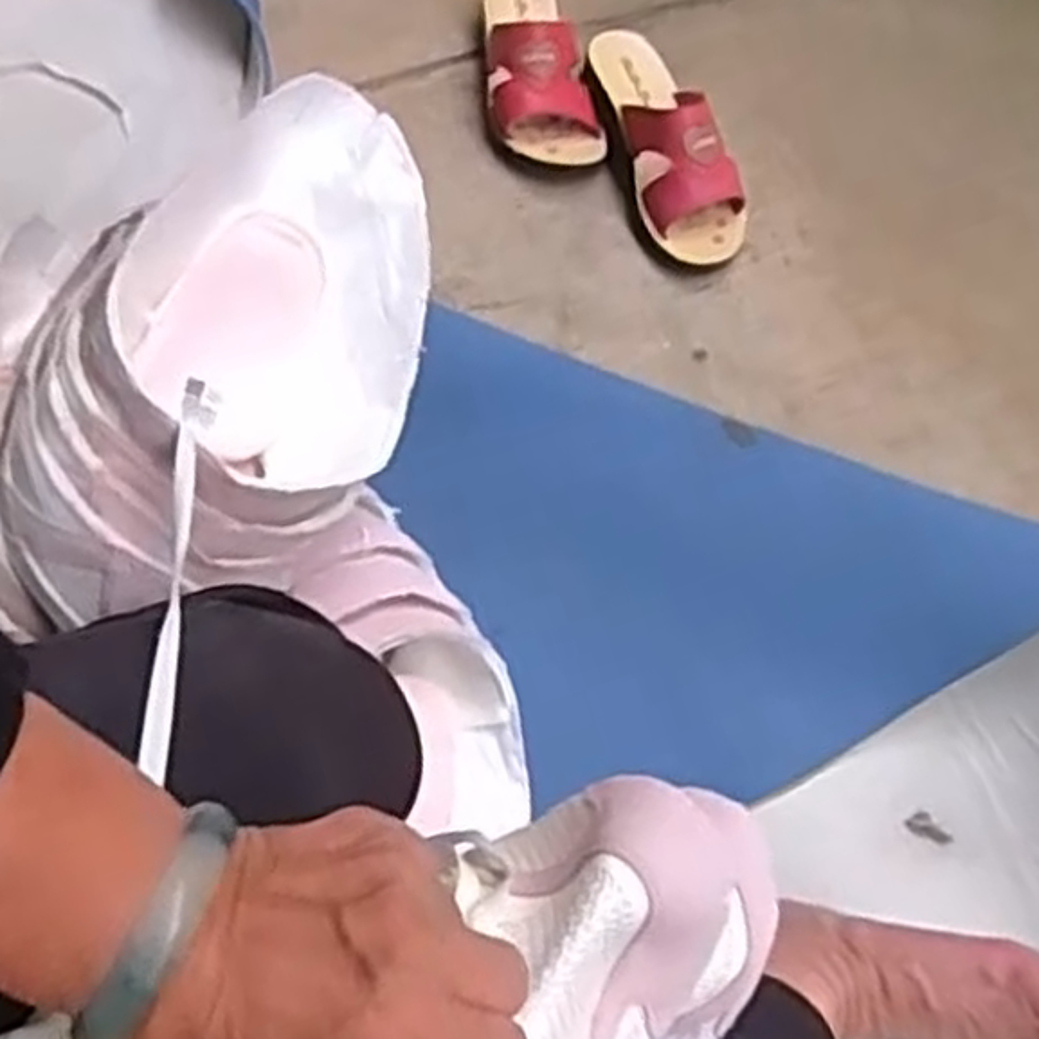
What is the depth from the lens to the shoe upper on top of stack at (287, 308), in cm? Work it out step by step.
Edges: (300, 76), (297, 492)
Real span parallel to the image plane ~ 19.7 cm
Span in the image = sqrt((300 - 297)**2 + (492 - 76)**2) = 416 px
Focal length ~ 1280 px
Distance = focal length * real span / span in the image = 1280 * 19.7 / 416 = 60.6 cm
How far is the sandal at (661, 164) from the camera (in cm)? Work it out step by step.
Edges: (633, 30), (709, 269)
Real span parallel to the image plane ~ 19.7 cm
Span in the image = sqrt((709 - 633)**2 + (269 - 30)**2) = 251 px
Distance = focal length * real span / span in the image = 1280 * 19.7 / 251 = 100.5 cm
